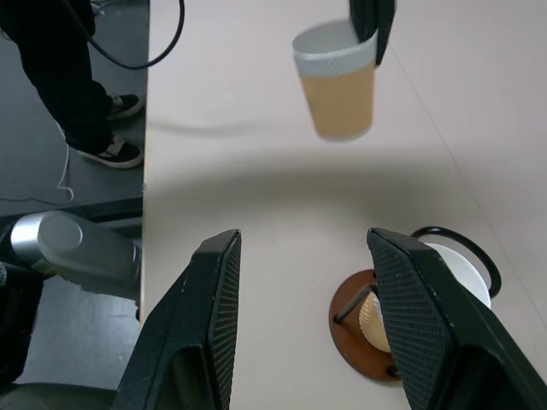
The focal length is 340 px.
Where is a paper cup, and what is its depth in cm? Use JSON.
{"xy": [335, 66], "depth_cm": 25.0}
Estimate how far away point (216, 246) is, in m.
0.083
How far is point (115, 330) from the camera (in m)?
1.118
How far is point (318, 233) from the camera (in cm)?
38.8
